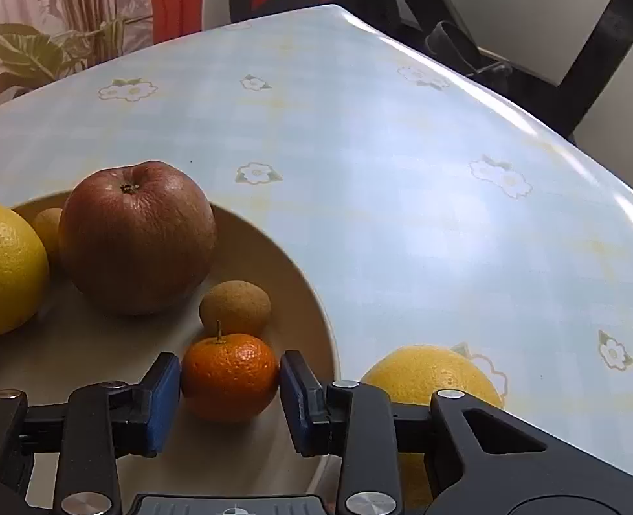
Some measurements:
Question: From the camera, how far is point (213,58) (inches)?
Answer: Roughly 15.3 inches

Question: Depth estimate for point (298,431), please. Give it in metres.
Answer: Roughly 0.105 metres

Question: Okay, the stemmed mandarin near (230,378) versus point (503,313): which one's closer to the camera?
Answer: The stemmed mandarin near (230,378)

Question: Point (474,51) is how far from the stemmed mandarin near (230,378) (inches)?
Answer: Roughly 24.4 inches

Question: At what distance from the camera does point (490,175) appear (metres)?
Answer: Roughly 0.313 metres

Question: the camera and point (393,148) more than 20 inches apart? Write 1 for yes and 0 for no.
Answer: 0

